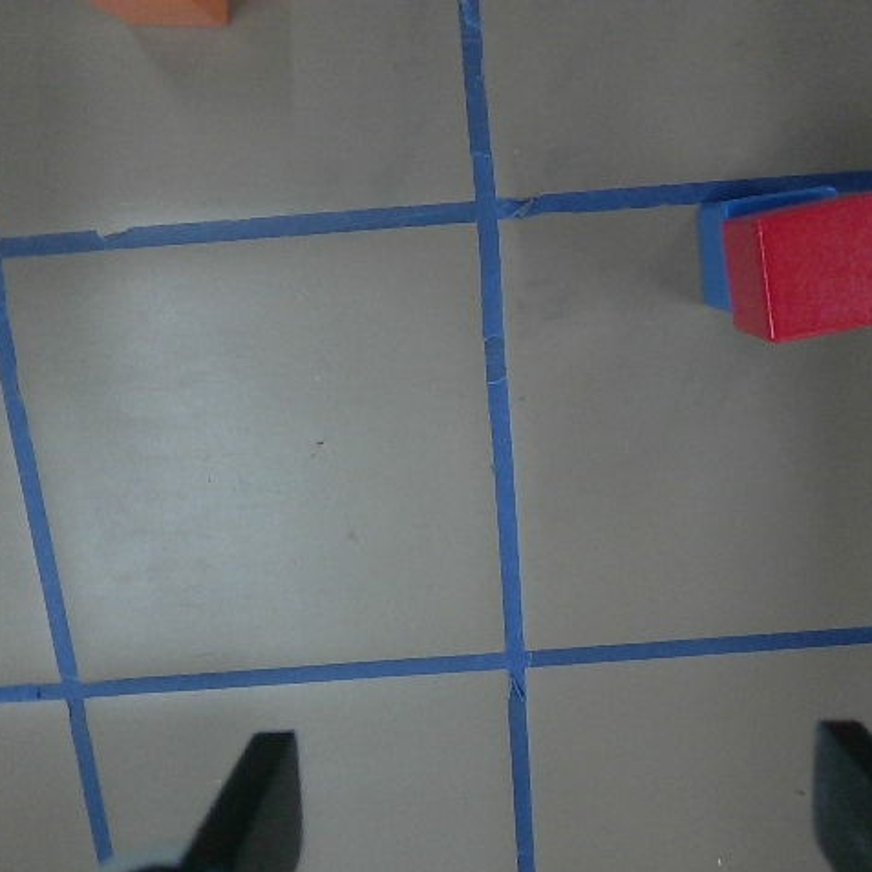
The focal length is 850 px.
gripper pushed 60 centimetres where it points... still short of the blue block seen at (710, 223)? no
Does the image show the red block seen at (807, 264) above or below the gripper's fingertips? In the image, the red block seen at (807, 264) is above the gripper's fingertips.
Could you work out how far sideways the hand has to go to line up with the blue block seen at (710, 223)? Approximately 9.0 centimetres to the right.
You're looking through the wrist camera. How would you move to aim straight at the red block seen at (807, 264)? 11.0 centimetres to the right and 11.0 centimetres up in the tool frame.
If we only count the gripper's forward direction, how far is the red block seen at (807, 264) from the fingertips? 17.6 centimetres or so.
